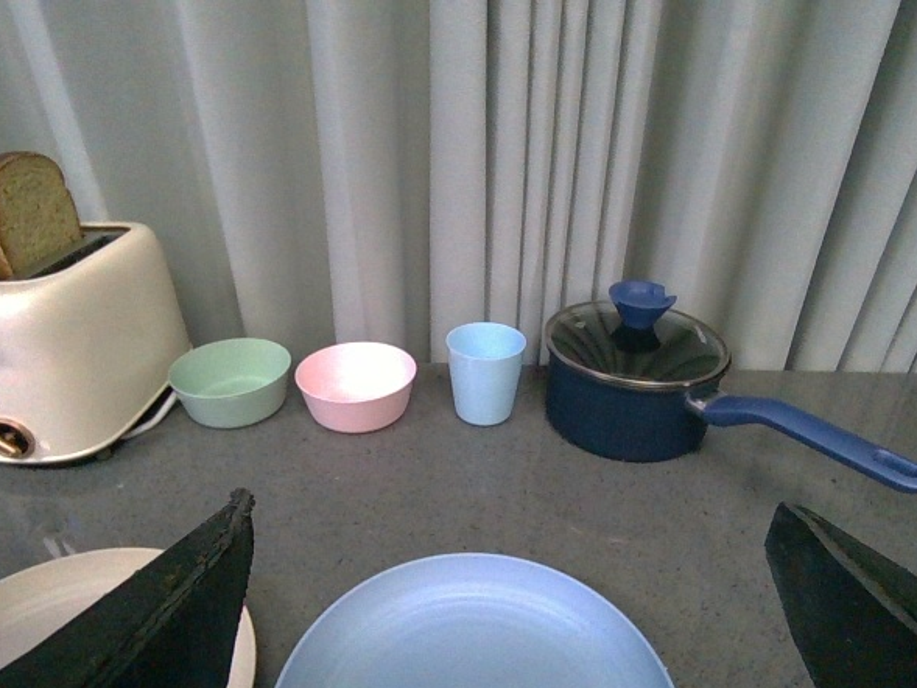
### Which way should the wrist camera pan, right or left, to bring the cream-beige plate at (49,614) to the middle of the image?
left

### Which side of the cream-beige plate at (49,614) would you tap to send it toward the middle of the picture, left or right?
left

